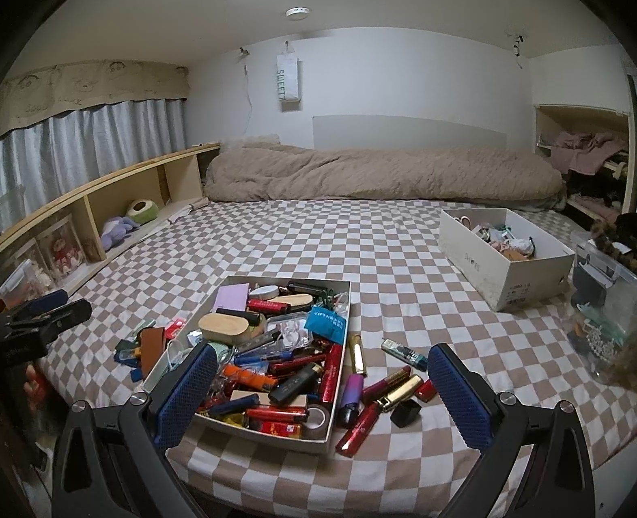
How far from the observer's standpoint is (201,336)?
1.239ft

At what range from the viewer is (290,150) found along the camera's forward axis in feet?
4.158

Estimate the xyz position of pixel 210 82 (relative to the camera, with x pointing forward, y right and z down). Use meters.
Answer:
(1.209, -0.697, -1.150)

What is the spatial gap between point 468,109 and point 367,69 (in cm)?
60.7

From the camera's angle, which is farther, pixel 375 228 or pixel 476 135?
pixel 476 135

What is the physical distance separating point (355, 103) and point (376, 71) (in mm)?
237

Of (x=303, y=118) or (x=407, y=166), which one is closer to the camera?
(x=407, y=166)

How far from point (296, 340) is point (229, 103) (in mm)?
1515

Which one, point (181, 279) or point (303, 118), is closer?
point (181, 279)

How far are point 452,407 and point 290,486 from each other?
0.238 meters

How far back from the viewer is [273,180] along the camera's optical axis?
3.811ft

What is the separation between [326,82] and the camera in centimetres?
114.1

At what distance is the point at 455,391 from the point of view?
0.075m

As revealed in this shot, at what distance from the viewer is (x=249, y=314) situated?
15.50 inches

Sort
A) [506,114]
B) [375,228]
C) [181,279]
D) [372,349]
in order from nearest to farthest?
1. [372,349]
2. [181,279]
3. [375,228]
4. [506,114]

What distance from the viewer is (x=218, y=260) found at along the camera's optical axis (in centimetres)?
69.0

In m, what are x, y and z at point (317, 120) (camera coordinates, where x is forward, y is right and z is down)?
(1.259, -0.007, -0.779)

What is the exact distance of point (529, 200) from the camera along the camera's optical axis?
0.851 meters

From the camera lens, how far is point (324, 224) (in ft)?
2.809

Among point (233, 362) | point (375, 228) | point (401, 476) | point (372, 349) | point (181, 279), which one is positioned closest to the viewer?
point (401, 476)

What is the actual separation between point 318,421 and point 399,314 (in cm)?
25.6

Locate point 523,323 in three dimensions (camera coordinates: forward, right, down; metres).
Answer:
(0.353, 0.398, 0.119)

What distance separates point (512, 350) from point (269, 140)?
1401 mm
